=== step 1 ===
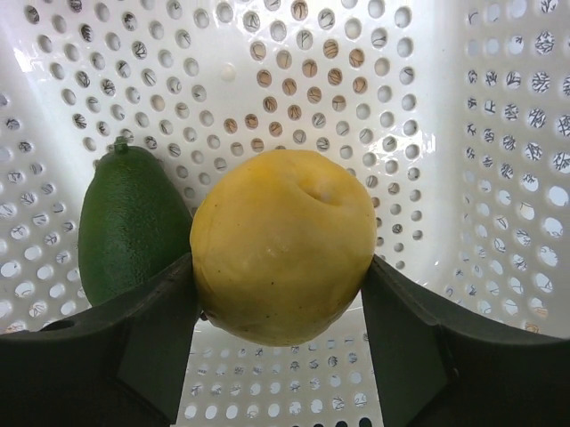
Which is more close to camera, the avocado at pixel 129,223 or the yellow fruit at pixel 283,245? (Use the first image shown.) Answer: yellow fruit
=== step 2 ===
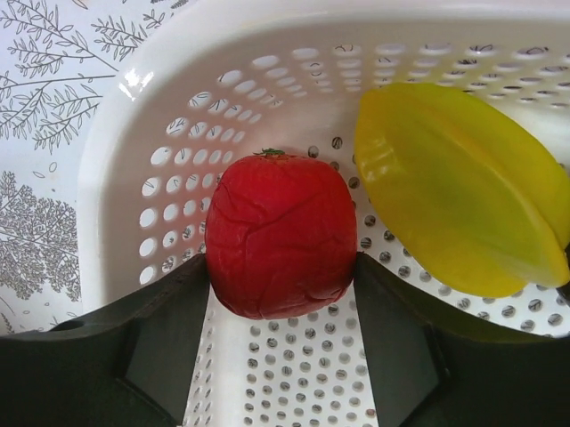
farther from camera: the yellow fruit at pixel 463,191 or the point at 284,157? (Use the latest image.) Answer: point at 284,157
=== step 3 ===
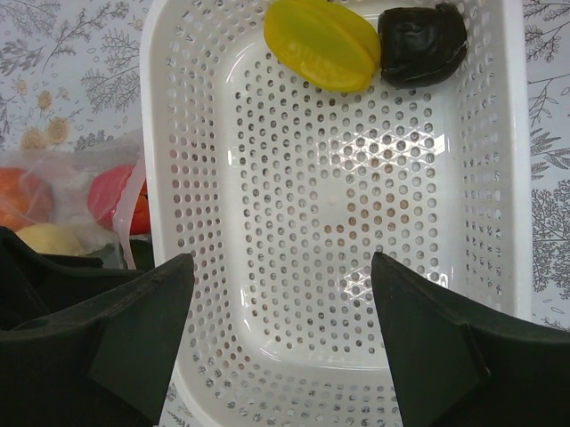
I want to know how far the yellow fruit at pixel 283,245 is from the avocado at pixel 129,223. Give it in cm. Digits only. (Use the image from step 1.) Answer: 7.6
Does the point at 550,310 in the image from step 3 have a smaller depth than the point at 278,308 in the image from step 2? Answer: No.
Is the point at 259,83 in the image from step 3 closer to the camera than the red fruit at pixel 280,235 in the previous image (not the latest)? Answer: No.
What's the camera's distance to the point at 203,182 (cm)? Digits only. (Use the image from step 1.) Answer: 18.7
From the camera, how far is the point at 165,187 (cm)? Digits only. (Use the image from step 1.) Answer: 15.9
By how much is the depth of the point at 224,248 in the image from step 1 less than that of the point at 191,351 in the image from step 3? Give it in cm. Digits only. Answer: 16.1
